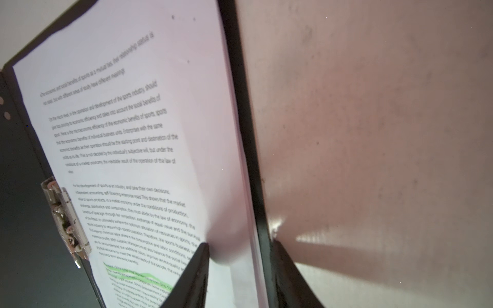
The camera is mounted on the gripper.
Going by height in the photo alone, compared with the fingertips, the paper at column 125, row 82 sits higher.
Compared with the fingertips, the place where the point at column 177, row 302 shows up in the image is lower.
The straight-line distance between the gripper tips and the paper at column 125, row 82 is 10.7 cm.
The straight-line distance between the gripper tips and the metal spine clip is 21.9 cm.
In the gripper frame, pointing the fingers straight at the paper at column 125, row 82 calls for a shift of 6.1 cm left and 7.7 cm up.
